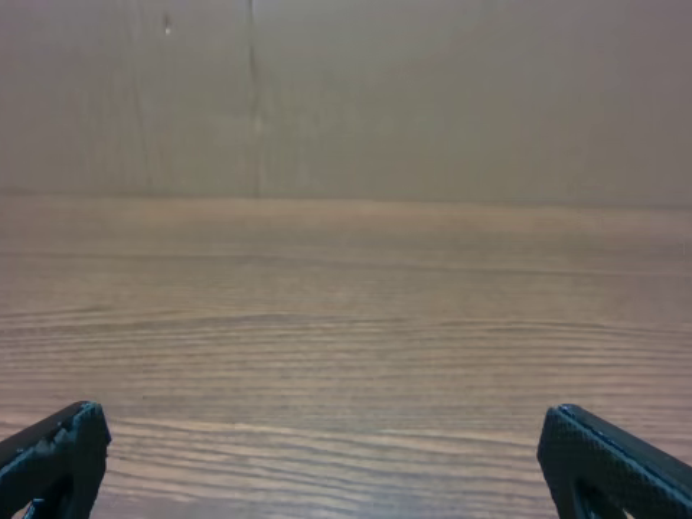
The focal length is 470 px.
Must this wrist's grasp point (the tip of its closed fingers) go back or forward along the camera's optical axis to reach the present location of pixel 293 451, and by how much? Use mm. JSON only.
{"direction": "forward", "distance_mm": 193}

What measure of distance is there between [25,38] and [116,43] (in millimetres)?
109

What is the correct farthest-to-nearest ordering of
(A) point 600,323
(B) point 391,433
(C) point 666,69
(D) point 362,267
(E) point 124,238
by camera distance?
(C) point 666,69 > (E) point 124,238 > (D) point 362,267 > (A) point 600,323 > (B) point 391,433

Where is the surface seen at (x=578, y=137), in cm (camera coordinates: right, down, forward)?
(28.8, -15.1, 59.1)

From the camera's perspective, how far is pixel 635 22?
53.1cm

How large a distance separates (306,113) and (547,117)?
29.4 cm

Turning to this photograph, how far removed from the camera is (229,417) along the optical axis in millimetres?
309

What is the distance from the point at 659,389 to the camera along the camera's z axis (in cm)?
34.4

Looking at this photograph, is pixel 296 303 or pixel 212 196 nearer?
pixel 296 303

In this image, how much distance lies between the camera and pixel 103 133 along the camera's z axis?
0.585 m

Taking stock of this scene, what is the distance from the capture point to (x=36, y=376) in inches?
13.00

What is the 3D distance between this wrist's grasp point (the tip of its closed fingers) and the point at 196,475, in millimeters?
216

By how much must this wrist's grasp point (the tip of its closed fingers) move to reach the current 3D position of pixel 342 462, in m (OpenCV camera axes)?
(0.002, 0.088, 0.189)

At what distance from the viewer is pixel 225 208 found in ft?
1.950

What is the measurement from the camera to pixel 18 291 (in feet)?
1.383

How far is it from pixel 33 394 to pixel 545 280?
448mm

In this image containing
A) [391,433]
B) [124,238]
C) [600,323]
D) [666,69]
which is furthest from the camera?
[666,69]

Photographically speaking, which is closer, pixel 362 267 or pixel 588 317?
pixel 588 317

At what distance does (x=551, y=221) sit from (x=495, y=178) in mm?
89

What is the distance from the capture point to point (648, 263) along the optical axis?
503 millimetres

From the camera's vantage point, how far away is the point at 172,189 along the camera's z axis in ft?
2.043

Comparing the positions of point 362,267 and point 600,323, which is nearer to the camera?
point 600,323

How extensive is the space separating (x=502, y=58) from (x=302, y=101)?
0.240 meters

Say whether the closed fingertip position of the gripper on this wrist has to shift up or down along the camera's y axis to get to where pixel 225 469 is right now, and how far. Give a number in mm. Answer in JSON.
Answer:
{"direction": "down", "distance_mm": 91}

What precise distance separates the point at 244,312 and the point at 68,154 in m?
0.385

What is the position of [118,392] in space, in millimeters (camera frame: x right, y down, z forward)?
(-161, 94, 322)

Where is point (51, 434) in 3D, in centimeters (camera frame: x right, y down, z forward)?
(-4.9, 2.9, 7.4)
